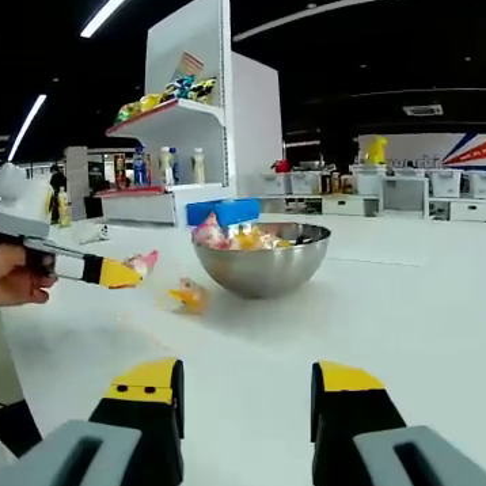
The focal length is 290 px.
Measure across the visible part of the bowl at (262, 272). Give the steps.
True size ≈ 15.4 cm
Edge pixels: (212, 278), (327, 241)
Size in pixels = √((327 − 212)² + (278 − 241)²) = 121 px
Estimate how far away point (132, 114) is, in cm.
141.8
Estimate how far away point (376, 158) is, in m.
2.29
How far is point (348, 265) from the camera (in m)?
0.53
